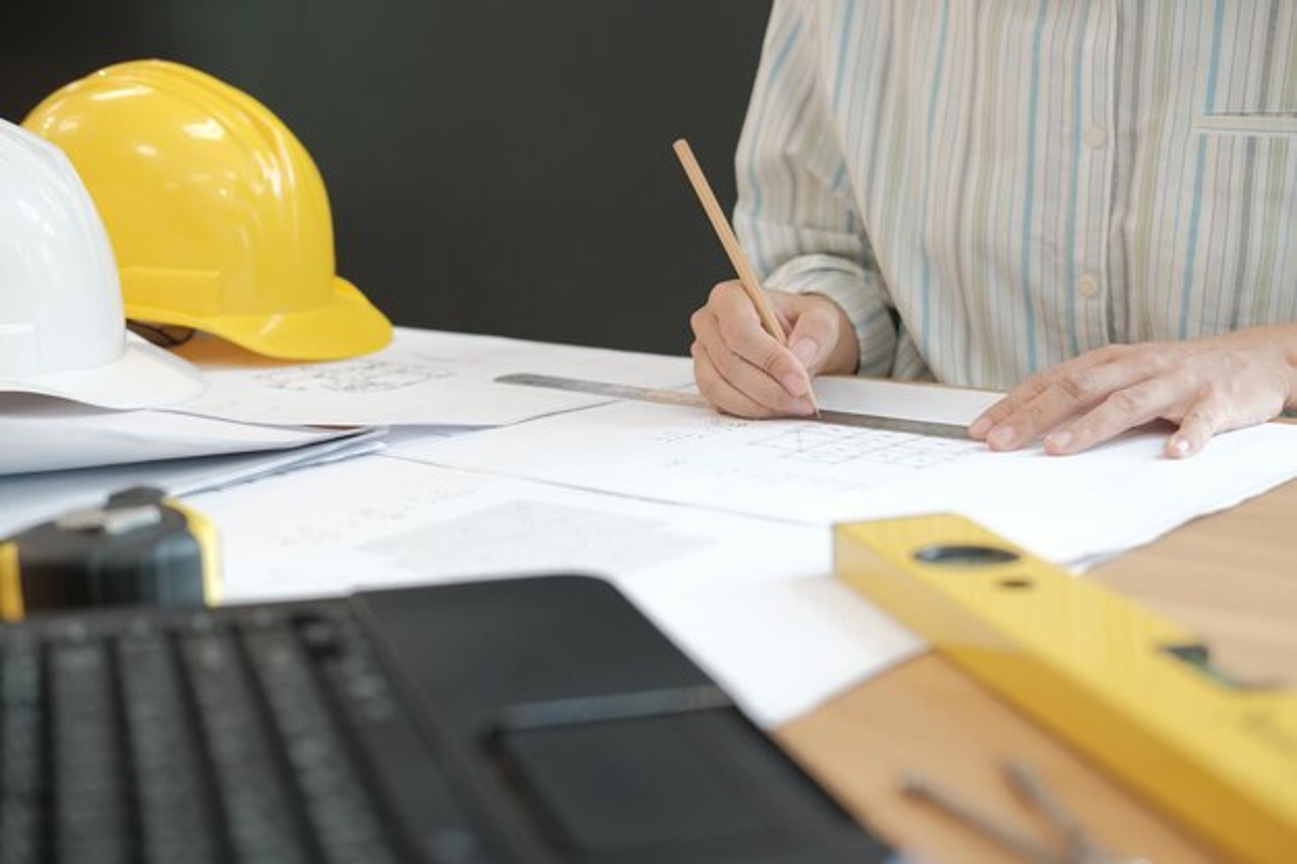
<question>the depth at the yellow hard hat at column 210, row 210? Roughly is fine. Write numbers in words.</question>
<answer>Five feet</answer>
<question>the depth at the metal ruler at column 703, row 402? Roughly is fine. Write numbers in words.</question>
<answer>Four feet</answer>
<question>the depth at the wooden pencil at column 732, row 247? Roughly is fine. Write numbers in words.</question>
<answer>Four feet</answer>
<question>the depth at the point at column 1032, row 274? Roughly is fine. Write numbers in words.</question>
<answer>Five feet</answer>
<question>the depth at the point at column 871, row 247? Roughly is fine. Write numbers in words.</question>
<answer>Five feet</answer>
